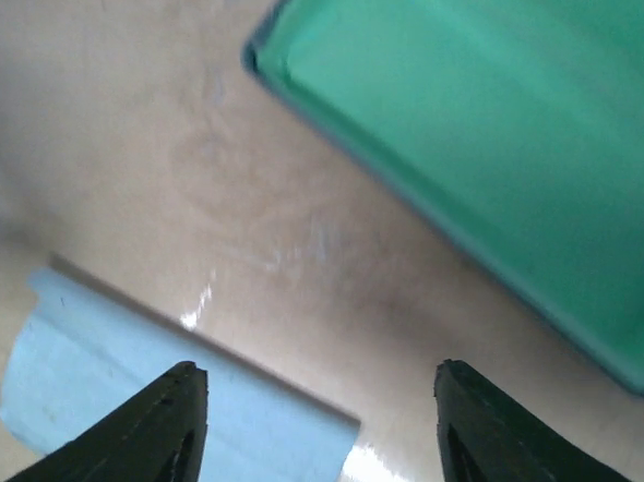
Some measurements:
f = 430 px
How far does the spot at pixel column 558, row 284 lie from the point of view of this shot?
approx. 134mm
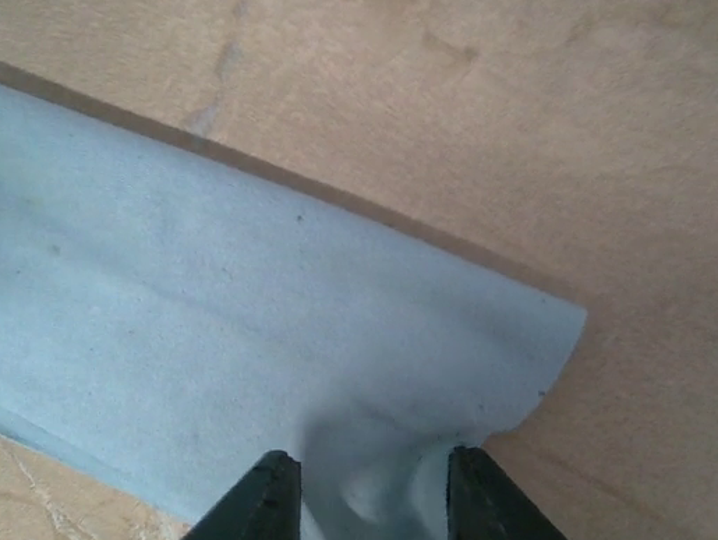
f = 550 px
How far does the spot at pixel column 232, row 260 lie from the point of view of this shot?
approx. 95mm
